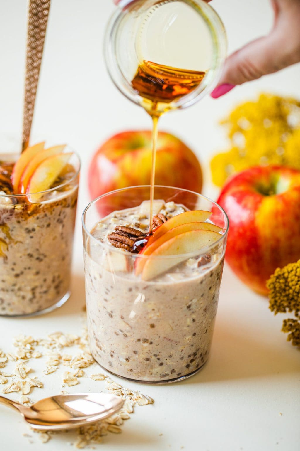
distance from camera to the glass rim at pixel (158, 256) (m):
0.432
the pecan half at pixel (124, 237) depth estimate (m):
0.459
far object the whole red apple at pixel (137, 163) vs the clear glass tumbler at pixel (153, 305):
whole red apple
